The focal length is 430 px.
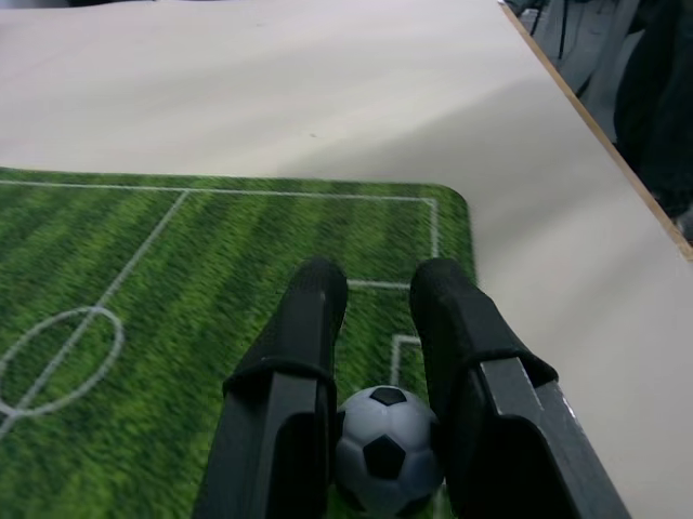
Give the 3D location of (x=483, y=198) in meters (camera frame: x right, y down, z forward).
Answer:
(0.055, -0.025, 0.172)

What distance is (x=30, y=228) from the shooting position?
7.14 inches

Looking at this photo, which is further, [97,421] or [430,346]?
[97,421]

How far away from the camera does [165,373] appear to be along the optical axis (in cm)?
11.7

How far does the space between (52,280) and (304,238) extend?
92 mm

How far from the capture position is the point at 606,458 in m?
0.09

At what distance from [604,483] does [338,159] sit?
7.01 inches

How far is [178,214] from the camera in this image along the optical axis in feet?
0.59

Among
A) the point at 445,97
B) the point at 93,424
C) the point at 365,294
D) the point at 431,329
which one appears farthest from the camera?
the point at 445,97

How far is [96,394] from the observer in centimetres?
11.4

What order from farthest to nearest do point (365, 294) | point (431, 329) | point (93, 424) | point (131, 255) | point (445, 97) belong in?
point (445, 97), point (131, 255), point (365, 294), point (93, 424), point (431, 329)

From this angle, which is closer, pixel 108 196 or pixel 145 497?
pixel 145 497

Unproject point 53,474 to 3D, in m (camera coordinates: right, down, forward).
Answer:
(-0.068, 0.050, 0.097)

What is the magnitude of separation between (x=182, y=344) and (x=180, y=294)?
0.073ft

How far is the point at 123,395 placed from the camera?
0.371 feet

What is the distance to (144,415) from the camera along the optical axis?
4.23 inches

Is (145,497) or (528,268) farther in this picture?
(528,268)

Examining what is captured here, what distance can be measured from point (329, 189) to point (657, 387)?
132 millimetres

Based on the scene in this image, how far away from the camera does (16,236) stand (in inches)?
7.00

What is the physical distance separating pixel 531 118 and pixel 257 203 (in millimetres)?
156

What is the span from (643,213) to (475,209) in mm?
61

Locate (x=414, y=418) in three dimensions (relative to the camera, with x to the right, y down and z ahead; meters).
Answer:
(0.012, 0.028, 0.075)

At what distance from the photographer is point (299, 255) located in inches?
5.96
